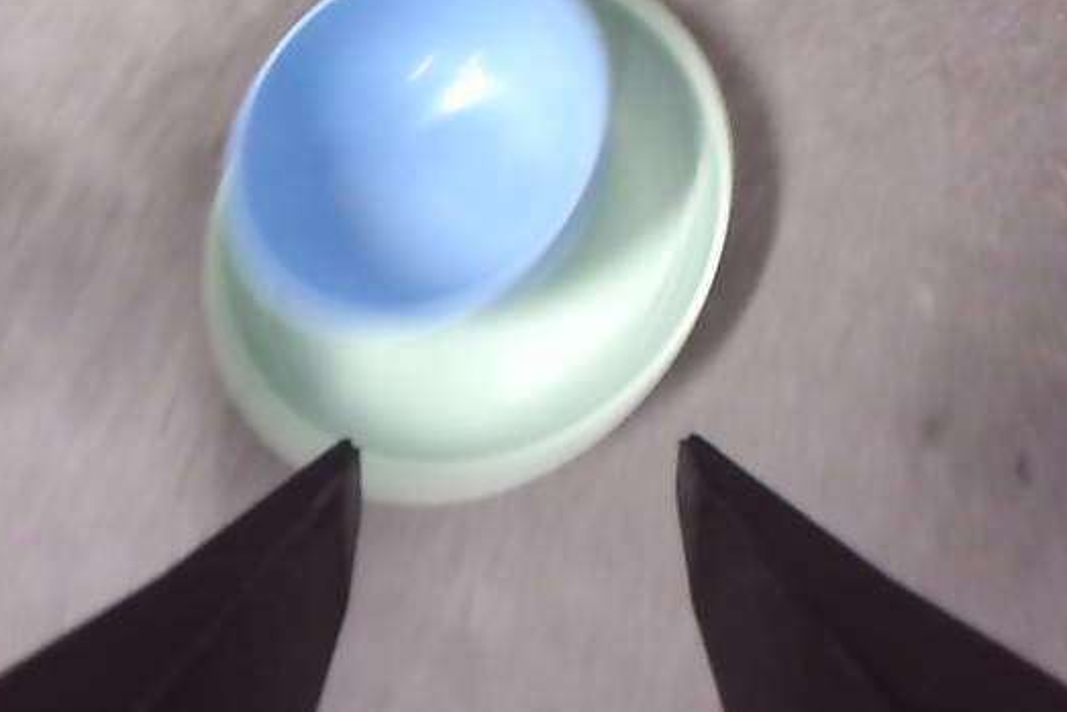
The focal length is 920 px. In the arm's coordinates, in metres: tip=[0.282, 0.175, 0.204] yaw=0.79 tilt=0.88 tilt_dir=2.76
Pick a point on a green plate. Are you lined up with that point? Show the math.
Green plate: pixel (464, 409)
Going straight down, the gripper lands at: (767, 573)
Offset right in the image ≈ -0.093 m
Offset up in the image ≈ 0.054 m
Image right, in the arm's axes = (cos(yaw), sin(yaw)) = (cos(0.79), sin(0.79)) = (0.704, 0.710)
Image up, in the arm's axes = (-sin(yaw), cos(yaw)) = (-0.710, 0.704)
Move = offset right · image right + offset up · image up = -0.093 · (0.704, 0.710) + 0.054 · (-0.710, 0.704) = (-0.104, -0.028) m
New position = tip + move = (0.282, 0.175) + (-0.104, -0.028) = (0.178, 0.147) m
Distance to move = √((-0.104)² + (-0.028)²) = 0.108 m
Lined up (within 0.02 m)? 0.108 ≥ 0.02, so no
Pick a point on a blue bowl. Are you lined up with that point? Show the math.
Blue bowl: pixel (419, 139)
Going straight down, the gripper lands at: (767, 573)
Offset right in the image ≈ -0.108 m
Offset up in the image ≈ 0.156 m
Image right, in the arm's axes = (cos(yaw), sin(yaw)) = (cos(0.79), sin(0.79)) = (0.704, 0.710)
Image up, in the arm's axes = (-sin(yaw), cos(yaw)) = (-0.710, 0.704)
Move = offset right · image right + offset up · image up = -0.108 · (0.704, 0.710) + 0.156 · (-0.710, 0.704) = (-0.187, 0.033) m
New position = tip + move = (0.282, 0.175) + (-0.187, 0.033) = (0.095, 0.208) m
Distance to move = √((-0.187)² + 0.033²) = 0.190 m
Lined up (within 0.02 m)? 0.190 ≥ 0.02, so no
